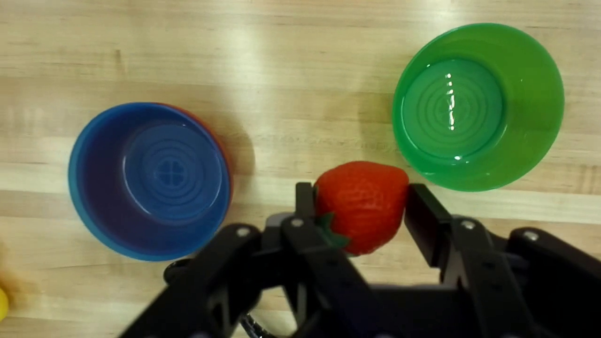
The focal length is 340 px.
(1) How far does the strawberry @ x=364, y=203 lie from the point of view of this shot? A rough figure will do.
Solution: approx. 15 centimeters
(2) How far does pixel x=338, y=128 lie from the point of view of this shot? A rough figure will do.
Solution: approx. 30 centimeters
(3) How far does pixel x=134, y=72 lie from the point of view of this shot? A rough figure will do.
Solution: approx. 30 centimeters
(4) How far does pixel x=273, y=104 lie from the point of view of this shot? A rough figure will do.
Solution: approx. 30 centimeters
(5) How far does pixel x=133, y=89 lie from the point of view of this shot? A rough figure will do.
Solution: approx. 30 centimeters
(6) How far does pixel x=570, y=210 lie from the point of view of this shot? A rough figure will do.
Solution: approx. 31 centimeters
